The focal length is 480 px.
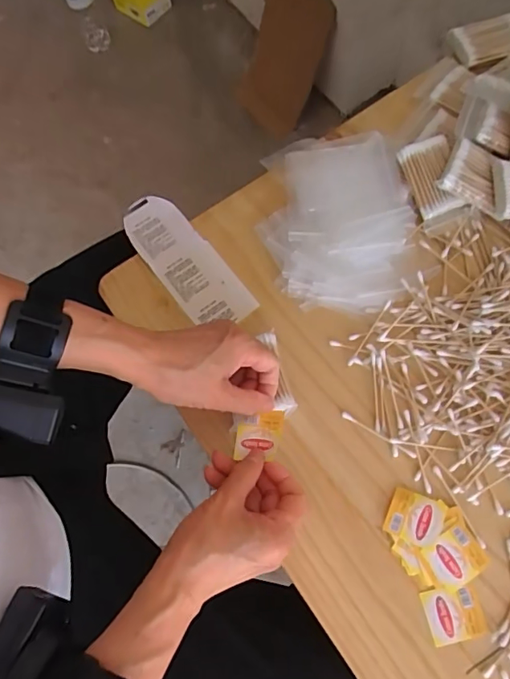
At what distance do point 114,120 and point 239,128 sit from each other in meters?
0.293

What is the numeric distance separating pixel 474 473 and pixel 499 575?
78 mm

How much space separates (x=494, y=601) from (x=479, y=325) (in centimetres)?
22.2

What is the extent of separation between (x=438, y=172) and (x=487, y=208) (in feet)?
0.189

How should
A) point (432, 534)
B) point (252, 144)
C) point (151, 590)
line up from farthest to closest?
point (252, 144)
point (432, 534)
point (151, 590)

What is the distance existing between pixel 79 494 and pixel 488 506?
34.3cm

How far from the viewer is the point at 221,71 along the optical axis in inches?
44.99

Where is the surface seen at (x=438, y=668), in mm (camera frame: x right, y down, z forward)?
(137, 247, 343)

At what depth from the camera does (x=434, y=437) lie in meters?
0.399

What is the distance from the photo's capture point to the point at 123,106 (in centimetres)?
115.8

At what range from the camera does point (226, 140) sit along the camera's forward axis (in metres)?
1.099

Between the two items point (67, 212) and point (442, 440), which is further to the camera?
point (67, 212)

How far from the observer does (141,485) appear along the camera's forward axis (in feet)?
2.890

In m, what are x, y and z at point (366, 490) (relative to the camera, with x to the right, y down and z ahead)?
(0.095, 0.129, 0.398)

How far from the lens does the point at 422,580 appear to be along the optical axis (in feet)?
1.188

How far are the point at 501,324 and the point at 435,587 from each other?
0.736 ft

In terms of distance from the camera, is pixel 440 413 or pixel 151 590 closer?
pixel 151 590

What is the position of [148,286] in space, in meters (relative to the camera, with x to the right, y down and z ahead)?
(-0.104, -0.051, 0.480)

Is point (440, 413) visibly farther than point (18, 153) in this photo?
No

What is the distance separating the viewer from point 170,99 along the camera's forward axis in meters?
1.142

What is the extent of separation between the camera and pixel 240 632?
1.212ft

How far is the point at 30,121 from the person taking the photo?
3.826 feet

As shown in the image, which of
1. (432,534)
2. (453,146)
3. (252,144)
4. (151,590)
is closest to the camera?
(151,590)
